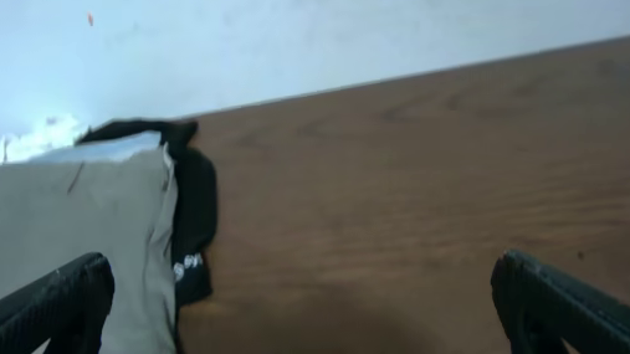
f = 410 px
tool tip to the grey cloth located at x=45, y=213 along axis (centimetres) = 25.5
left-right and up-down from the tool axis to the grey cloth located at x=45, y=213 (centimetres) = left by 26.2 / down by 18.0
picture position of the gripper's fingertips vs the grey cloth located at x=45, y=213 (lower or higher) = lower
